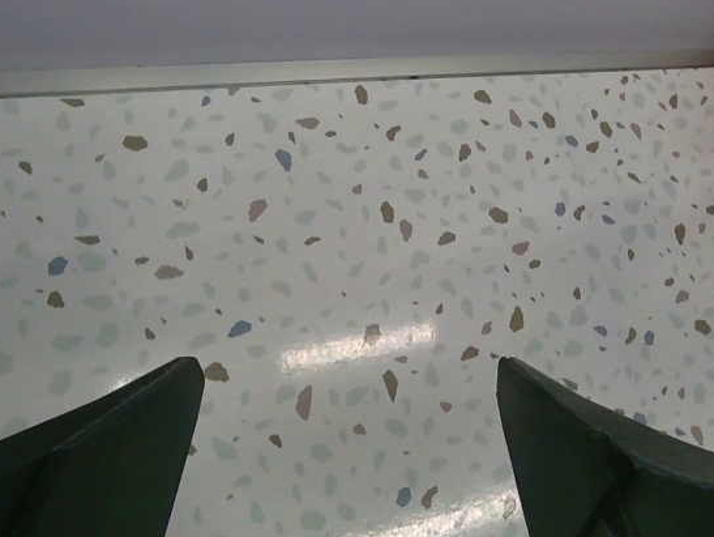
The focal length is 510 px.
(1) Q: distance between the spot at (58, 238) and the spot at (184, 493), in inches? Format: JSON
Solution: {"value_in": 8.6}
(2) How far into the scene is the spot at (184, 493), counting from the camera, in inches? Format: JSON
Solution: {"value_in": 14.8}
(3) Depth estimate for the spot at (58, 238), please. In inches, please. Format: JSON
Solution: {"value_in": 15.8}
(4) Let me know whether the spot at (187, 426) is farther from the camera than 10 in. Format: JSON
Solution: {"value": false}
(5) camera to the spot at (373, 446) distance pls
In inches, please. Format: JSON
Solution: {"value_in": 16.3}
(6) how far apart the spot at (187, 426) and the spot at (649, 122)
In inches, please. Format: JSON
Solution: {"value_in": 23.9}
